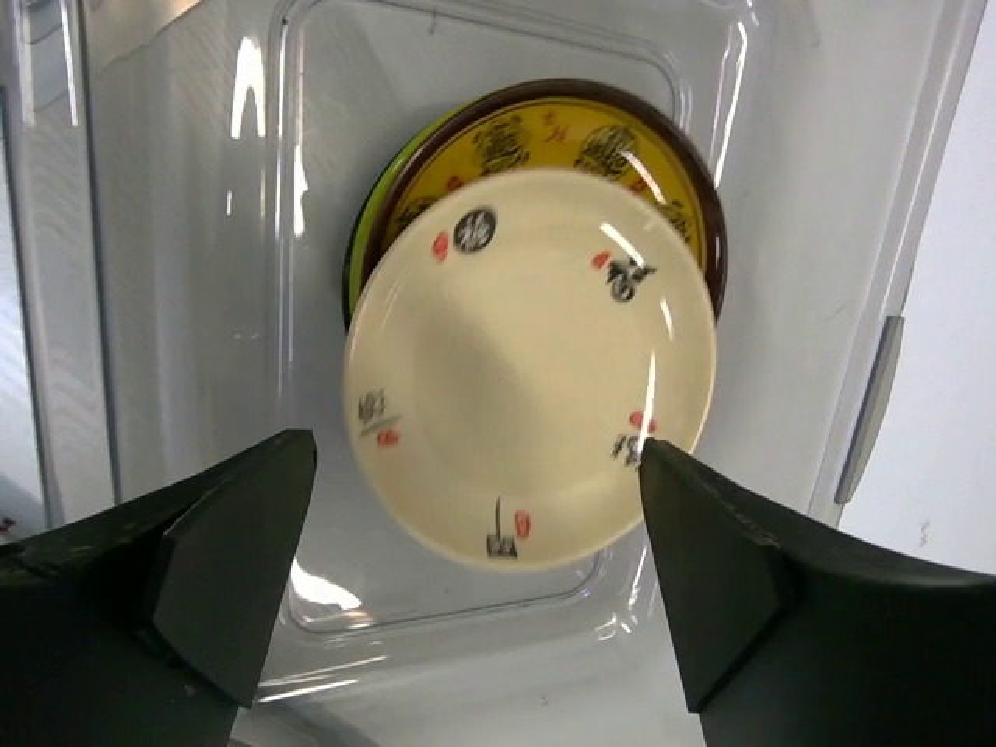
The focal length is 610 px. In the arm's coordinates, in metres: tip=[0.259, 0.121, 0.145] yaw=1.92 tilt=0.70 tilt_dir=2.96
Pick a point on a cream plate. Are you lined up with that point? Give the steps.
Cream plate: at (534, 333)
Going straight down, the gripper lands at: (403, 373)
Error right in the image ≈ 0.052 m
Error up in the image ≈ 0.010 m
Image right, in the arm's axes = (cos(yaw), sin(yaw)) = (cos(1.92), sin(1.92)) = (-0.342, 0.940)
Image up, in the arm's axes = (-sin(yaw), cos(yaw)) = (-0.940, -0.342)
Move = error right * image right + error up * image up = 0.052 * (-0.342, 0.940) + 0.010 * (-0.940, -0.342) = (-0.027, 0.045) m
Target = tip + move = (0.259, 0.121) + (-0.027, 0.045) = (0.232, 0.166) m
Length of the move = sqrt((-0.027)^2 + 0.045^2) = 0.052 m
Lined up (within 0.02 m)? 0.052 >= 0.02, so no
